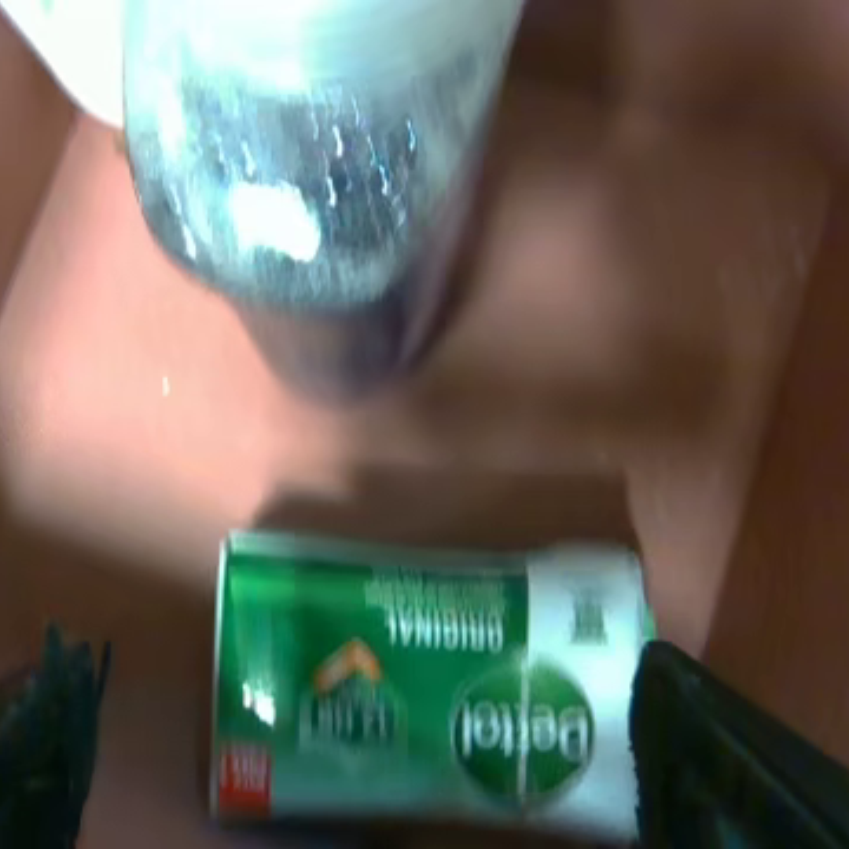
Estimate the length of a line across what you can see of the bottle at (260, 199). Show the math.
Actual size ≈ 4.1 cm
Opposite edges: (140, 199), (470, 199)
Size in the image = 470 - 140 = 330 px
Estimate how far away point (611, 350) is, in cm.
18.6
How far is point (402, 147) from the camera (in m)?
0.084
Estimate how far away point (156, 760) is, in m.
0.178
